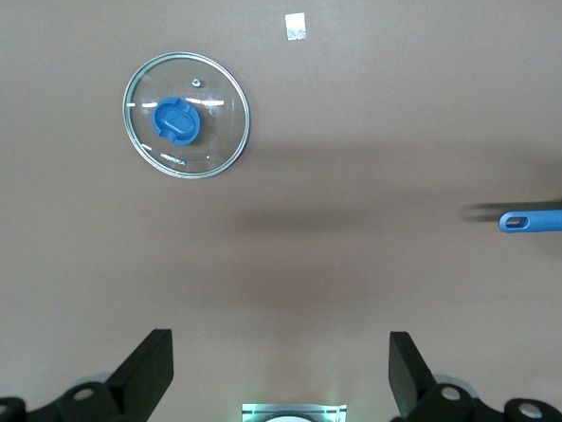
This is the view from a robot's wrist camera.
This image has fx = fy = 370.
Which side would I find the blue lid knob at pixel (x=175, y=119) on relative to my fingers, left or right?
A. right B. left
B
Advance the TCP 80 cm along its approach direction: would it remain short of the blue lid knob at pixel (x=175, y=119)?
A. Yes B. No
B
